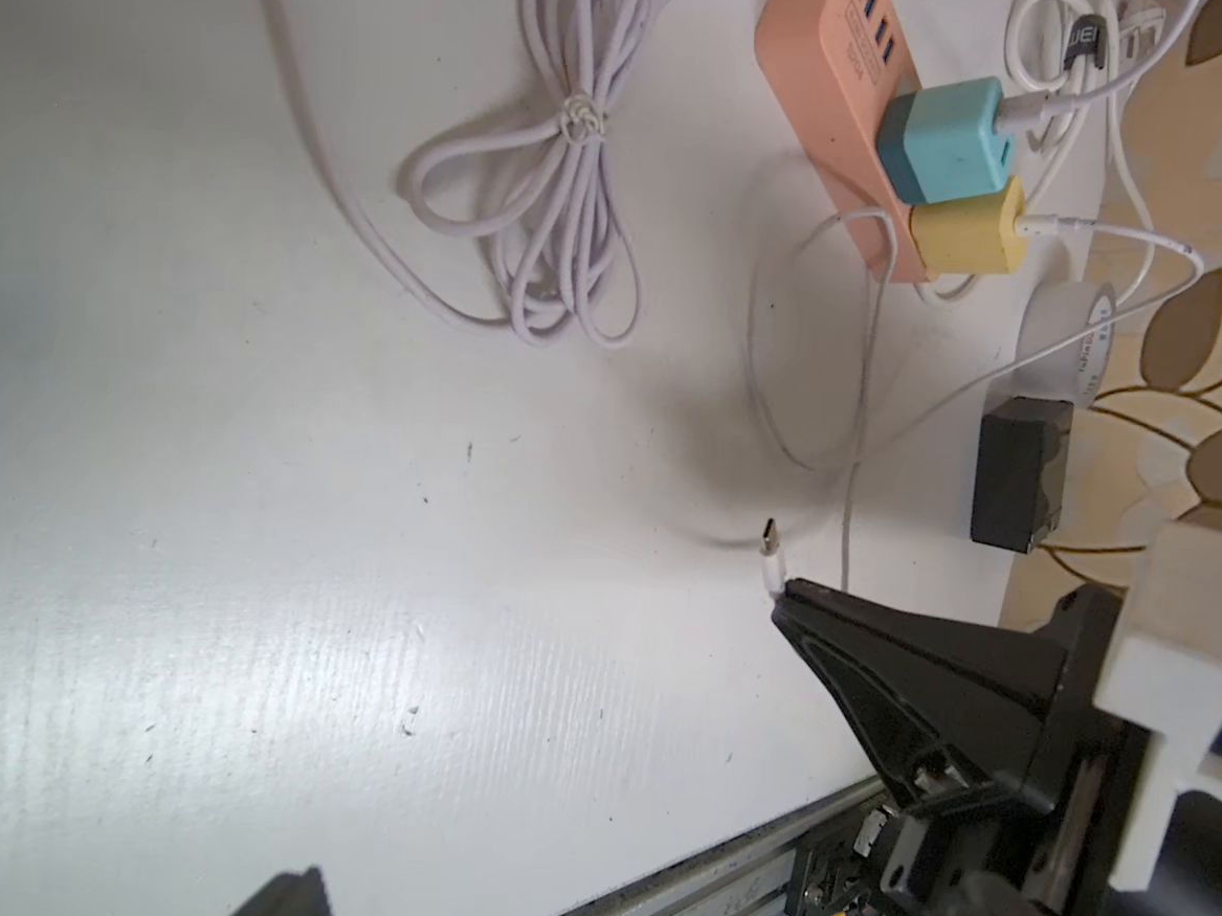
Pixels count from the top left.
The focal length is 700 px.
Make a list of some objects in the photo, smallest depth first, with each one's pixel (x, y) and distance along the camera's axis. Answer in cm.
- light blue plug adapter: [941, 143]; 28.9 cm
- yellow plug adapter: [978, 235]; 32.4 cm
- black box: [1020, 469]; 53.4 cm
- white round object: [1056, 312]; 55.2 cm

